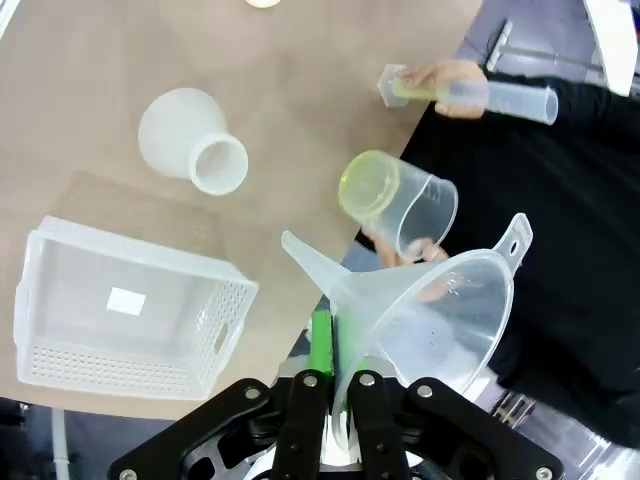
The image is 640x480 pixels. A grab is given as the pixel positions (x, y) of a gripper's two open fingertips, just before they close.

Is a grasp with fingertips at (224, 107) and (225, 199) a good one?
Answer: Yes

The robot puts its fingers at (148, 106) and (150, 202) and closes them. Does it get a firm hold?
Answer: No

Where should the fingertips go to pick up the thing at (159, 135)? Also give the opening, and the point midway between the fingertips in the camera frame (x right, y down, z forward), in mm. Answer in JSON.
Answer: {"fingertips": [[199, 194], [233, 124]], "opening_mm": 66, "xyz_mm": [-91, -72, 290]}

